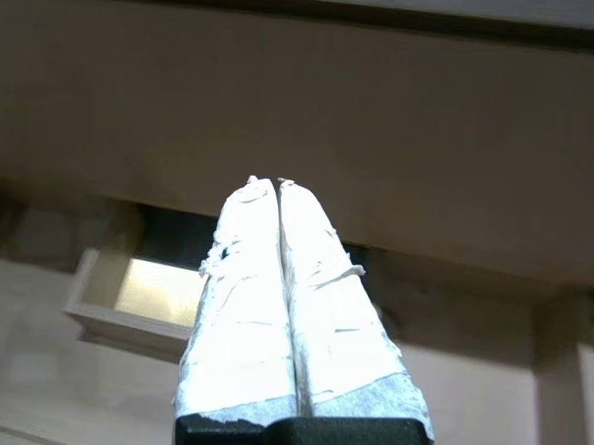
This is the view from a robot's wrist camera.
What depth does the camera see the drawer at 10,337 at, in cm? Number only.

65.4

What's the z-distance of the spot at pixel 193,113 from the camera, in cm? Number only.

40.6

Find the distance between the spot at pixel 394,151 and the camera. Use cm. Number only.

41.0

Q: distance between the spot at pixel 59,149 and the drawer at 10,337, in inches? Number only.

13.7

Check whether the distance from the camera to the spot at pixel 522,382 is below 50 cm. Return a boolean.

False

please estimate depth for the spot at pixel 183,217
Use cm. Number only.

80.3

